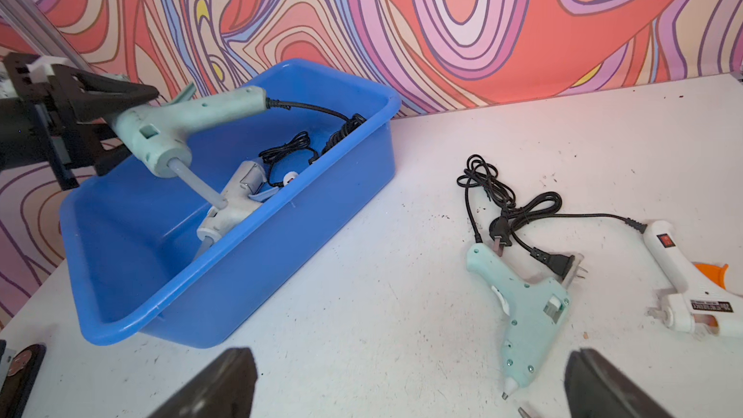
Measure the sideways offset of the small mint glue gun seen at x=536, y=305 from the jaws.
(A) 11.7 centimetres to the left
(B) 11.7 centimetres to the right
B
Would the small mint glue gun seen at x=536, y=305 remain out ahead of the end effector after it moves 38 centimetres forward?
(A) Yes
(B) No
B
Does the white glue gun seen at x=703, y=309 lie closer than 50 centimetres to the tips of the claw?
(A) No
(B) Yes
B
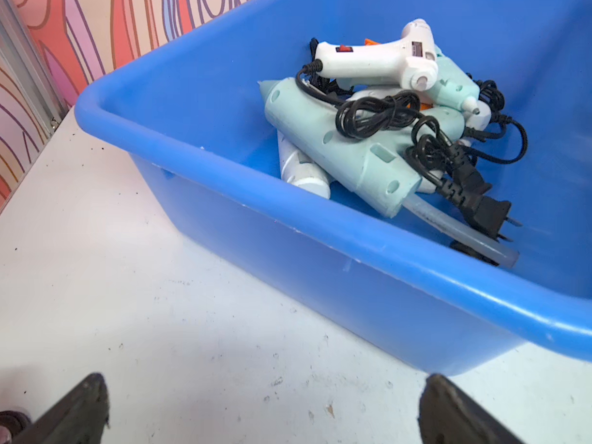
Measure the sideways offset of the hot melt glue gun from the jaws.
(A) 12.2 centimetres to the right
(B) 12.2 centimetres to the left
A
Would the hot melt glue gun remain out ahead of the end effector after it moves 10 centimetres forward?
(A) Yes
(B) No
A
